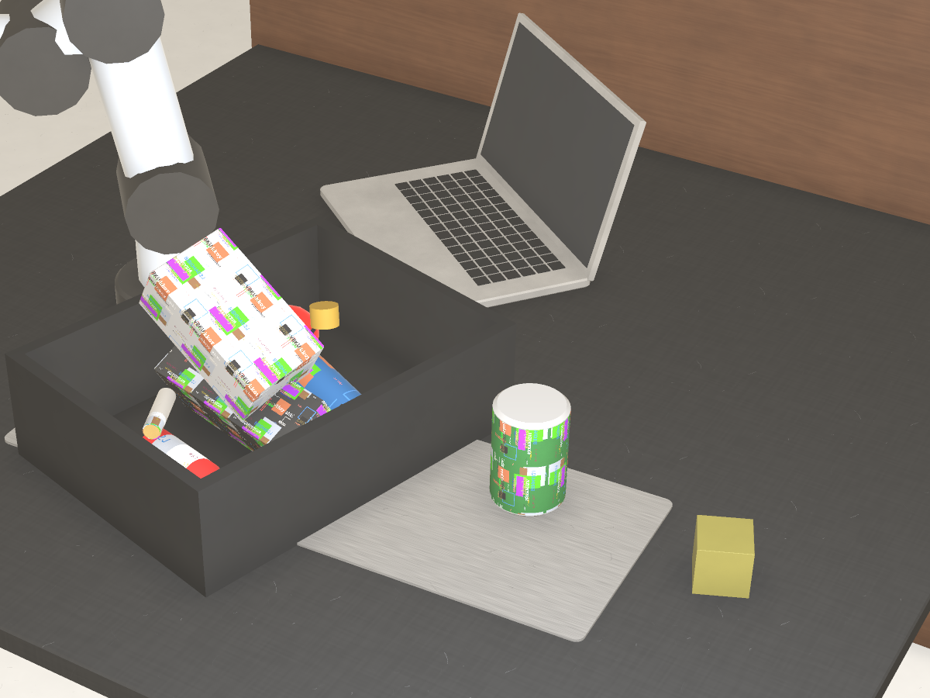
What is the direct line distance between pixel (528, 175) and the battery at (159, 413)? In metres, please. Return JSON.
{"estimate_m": 0.65}
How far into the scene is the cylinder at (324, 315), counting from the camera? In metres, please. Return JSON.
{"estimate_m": 1.87}
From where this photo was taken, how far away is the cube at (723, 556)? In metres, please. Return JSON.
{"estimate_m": 1.65}
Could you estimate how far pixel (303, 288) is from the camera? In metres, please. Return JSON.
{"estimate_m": 2.02}
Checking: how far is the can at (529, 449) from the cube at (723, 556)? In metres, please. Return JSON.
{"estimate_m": 0.21}
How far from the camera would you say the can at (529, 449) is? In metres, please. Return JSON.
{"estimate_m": 1.71}
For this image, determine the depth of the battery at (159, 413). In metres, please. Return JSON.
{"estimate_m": 1.79}
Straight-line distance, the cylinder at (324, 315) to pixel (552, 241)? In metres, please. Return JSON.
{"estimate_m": 0.42}
